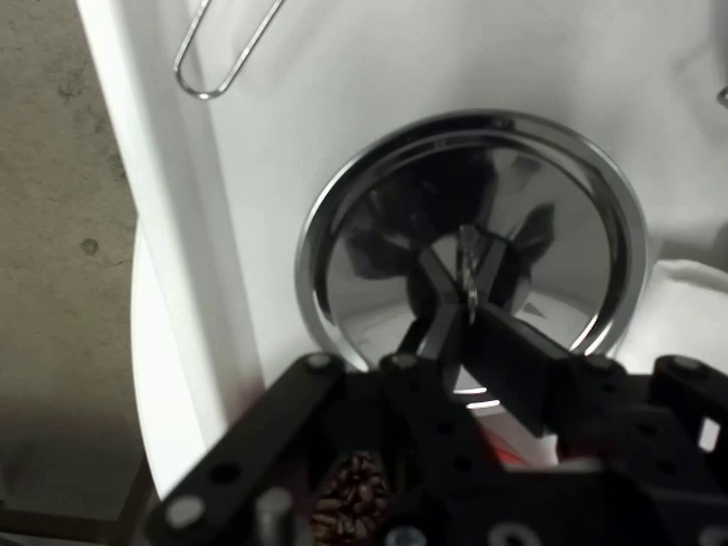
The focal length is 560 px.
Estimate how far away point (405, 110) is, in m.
0.202
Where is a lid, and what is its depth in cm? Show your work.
Location: (480, 177)
Endpoints: (300, 248), (644, 223)
Size in pixels = √((644 − 300)² + (248 − 223)²) = 345 px
Physical size ≈ 12.0 cm
Depth = focal length × physical size ÷ size in pixels = 560 × 12.0 ÷ 345 = 19.5 cm
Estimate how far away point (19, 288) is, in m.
1.174
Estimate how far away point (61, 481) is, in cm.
148.6
